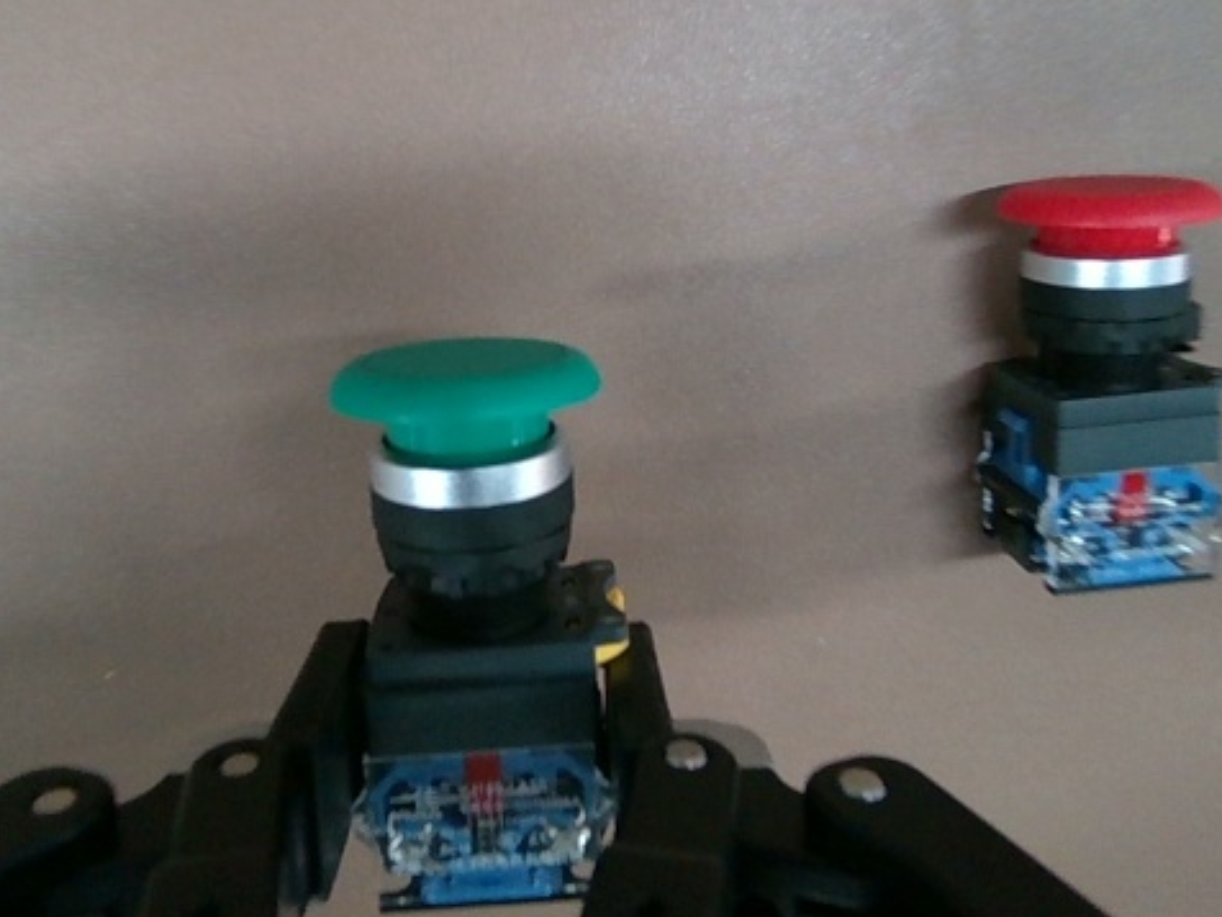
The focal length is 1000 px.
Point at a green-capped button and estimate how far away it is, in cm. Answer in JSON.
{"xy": [455, 399], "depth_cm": 13.3}
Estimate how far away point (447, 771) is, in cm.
13.5
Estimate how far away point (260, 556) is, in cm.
21.8
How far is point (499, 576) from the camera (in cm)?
13.5
